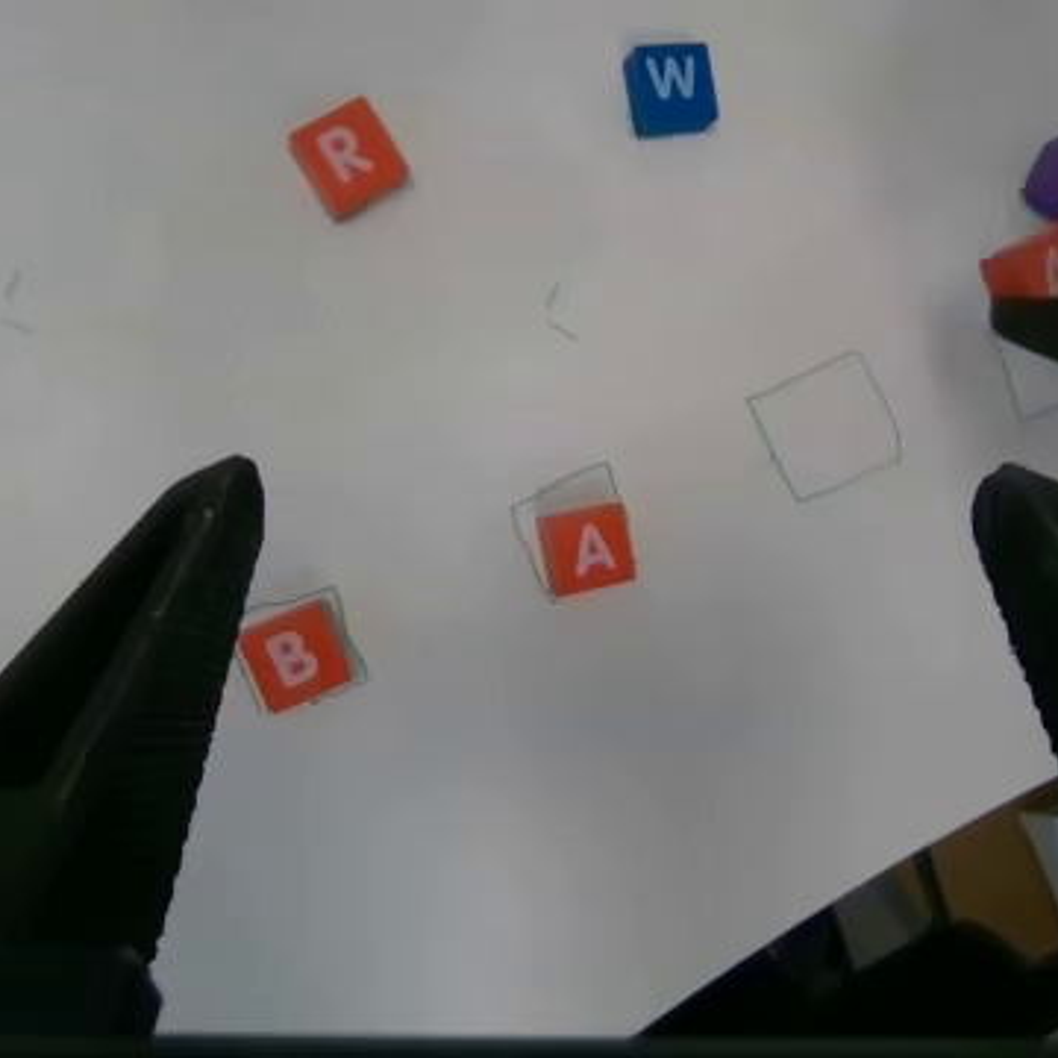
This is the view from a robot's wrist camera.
> How wide must the gripper open to fit around the block seen at (342,145)? (Unit: cm) Roughly is fine. Tell me briefly.
Roughly 3 centimetres.
> What's the depth to the block seen at (342,145)? (Unit: cm) Roughly is fine. Tell me briefly.
Maybe 32 centimetres.
